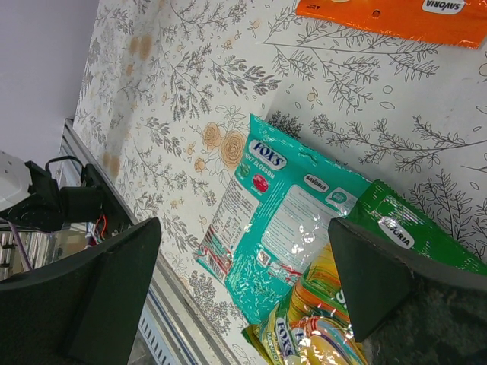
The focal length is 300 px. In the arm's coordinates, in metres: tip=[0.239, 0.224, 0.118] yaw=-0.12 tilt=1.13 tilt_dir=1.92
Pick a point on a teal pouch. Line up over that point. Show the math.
Teal pouch: at (289, 220)
Where the gripper would land: (344, 216)
Error right in the picture ≈ -0.033 m
Error up in the picture ≈ -0.003 m
Picture right, in the arm's axes = (cos(yaw), sin(yaw)) = (cos(-0.12), sin(-0.12)) = (0.993, -0.120)
Picture up, in the arm's axes = (-sin(yaw), cos(yaw)) = (0.120, 0.993)
Move = error right × picture right + error up × picture up = -0.033 × (0.993, -0.120) + (-0.003) × (0.120, 0.993) = (-0.033, 0.001) m
Target = tip + move = (0.239, 0.224) + (-0.033, 0.001) = (0.206, 0.225) m
Distance to move = √((-0.033)² + 0.001²) = 0.033 m
Lined up to begin with (within 0.02 m)? 0.033 ≥ 0.02, so no
